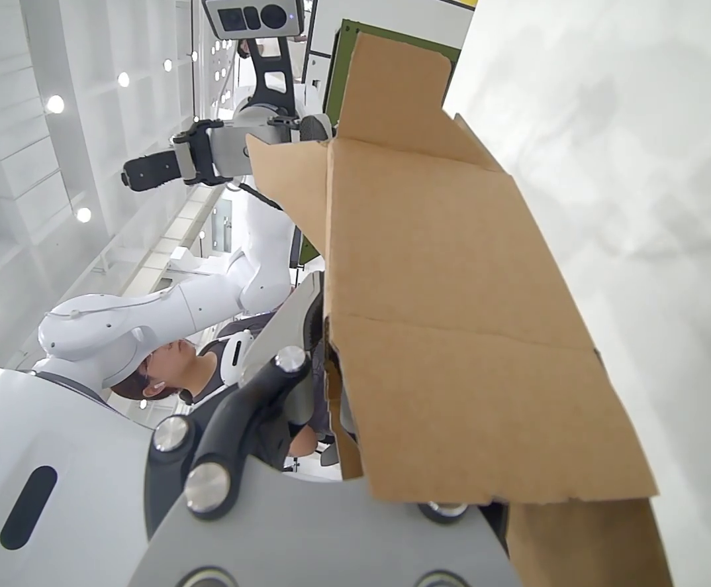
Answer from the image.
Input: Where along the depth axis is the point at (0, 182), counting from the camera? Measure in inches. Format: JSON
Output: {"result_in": 122.1}
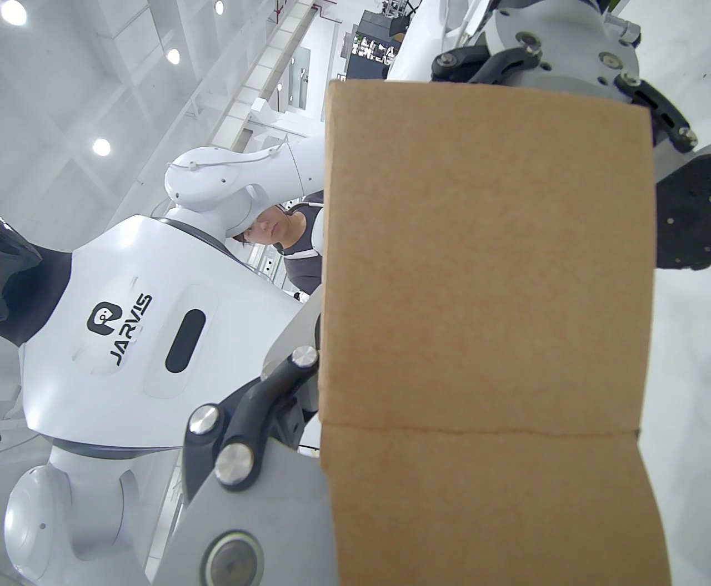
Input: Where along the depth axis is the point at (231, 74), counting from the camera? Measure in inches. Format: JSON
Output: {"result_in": 189.5}
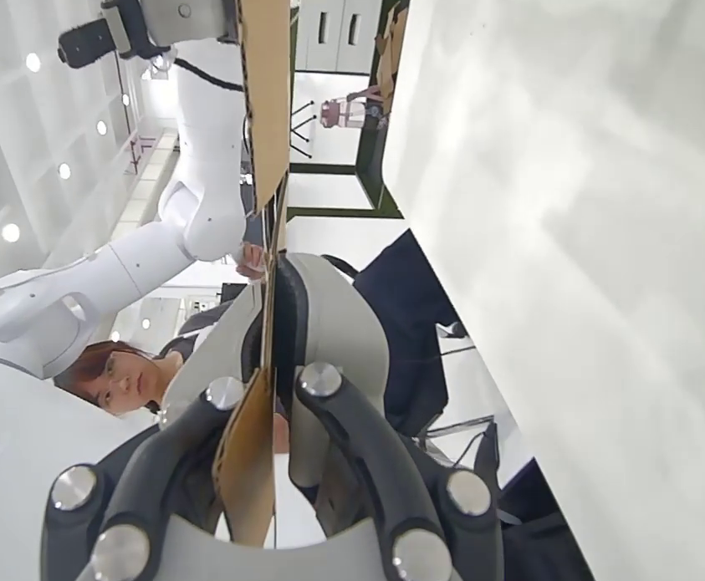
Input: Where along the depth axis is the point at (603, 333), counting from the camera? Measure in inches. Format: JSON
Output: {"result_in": 10.5}
